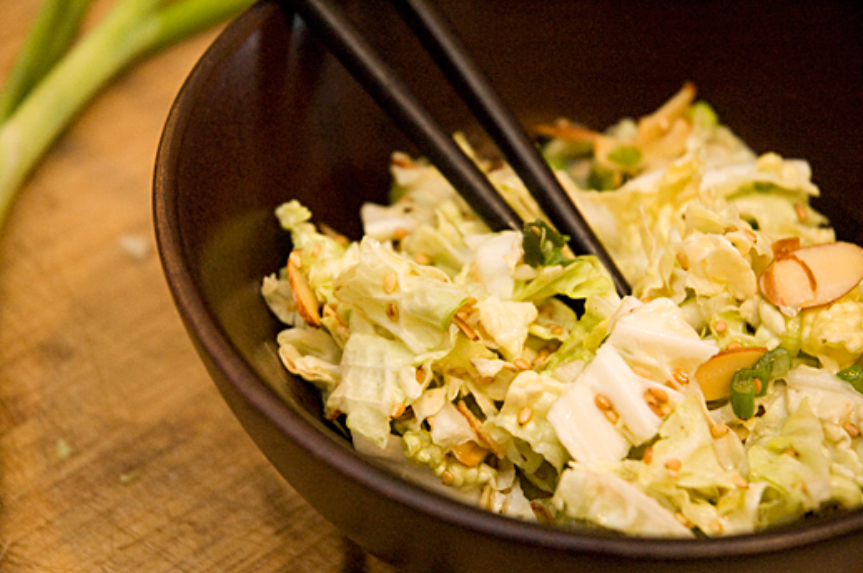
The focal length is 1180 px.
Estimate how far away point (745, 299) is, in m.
0.263
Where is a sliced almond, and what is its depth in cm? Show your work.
Location: (725, 371)
Opposite edges: (702, 389), (759, 346)
Apparent size = √((759 - 702)² + (389 - 346)²) = 71 px
Physical size ≈ 1.5 cm
Depth = focal length × physical size / apparent size = 1180 × 1.5 / 71 = 24.9 cm
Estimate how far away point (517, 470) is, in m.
0.250
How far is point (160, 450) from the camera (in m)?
0.291
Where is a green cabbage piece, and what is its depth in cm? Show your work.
Location: (404, 299)
Opposite edges: (351, 266), (451, 336)
Apparent size = √((451 - 351)² + (336 - 266)²) = 122 px
Physical size ≈ 2.6 cm
Depth = focal length × physical size / apparent size = 1180 × 2.6 / 122 = 25.1 cm
